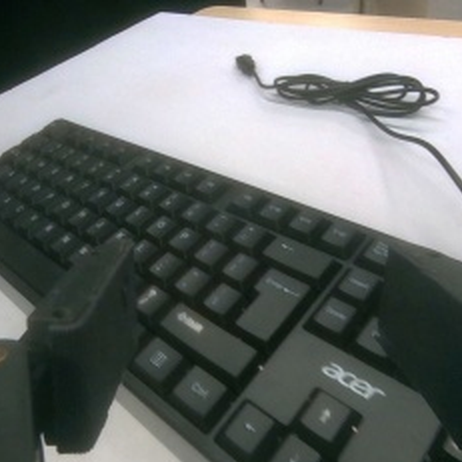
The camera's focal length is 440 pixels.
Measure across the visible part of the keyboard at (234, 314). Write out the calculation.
True size ≈ 12.4 cm
Endpoints: (152, 407), (325, 213)
Apparent size = √((325 - 152)² + (407 - 213)²) = 260 px
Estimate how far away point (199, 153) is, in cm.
32.9
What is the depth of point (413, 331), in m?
0.087
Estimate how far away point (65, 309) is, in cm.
7.1
